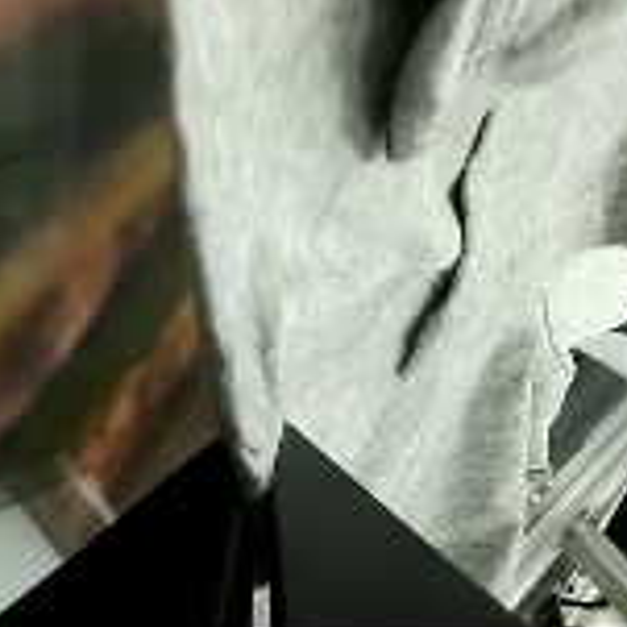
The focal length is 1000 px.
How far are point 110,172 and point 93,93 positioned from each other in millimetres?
11

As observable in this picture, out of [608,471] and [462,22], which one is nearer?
[462,22]

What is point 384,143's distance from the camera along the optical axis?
0.156m

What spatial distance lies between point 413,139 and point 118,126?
5.3cm

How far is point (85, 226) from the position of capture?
4.42 inches

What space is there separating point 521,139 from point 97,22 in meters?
0.114

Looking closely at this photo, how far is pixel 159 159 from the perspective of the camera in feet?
0.384

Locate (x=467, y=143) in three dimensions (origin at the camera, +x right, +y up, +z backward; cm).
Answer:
(2.7, 3.0, -17.8)

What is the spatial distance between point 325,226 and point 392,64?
0.027 metres

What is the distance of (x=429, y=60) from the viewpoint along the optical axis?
0.437ft

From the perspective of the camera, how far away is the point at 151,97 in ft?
0.360

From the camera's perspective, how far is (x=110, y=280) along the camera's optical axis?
0.121 m

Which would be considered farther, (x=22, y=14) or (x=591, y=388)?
(x=591, y=388)

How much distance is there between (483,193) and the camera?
0.632 ft

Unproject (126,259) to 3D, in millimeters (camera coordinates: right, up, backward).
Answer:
(-23, 7, -122)

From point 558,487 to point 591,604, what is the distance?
232 mm

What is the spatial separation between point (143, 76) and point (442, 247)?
9.4 centimetres

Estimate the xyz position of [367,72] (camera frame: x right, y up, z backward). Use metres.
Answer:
(0.008, 0.034, -0.141)

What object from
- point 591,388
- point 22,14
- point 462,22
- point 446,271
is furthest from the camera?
point 591,388

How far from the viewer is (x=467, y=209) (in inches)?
7.50

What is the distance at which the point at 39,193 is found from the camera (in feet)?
0.339

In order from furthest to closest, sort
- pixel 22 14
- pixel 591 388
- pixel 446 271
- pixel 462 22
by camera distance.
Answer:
pixel 591 388 → pixel 446 271 → pixel 462 22 → pixel 22 14

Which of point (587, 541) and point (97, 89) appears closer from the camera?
point (97, 89)
